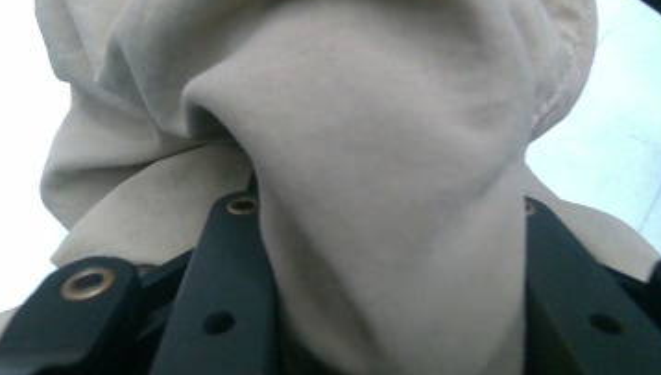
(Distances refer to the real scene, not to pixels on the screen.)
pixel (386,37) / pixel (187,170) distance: 5.9 cm.
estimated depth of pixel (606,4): 33.6 cm.
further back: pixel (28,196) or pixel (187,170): Pixel (28,196).
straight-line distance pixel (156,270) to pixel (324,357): 3.6 cm.
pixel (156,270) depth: 7.6 cm.
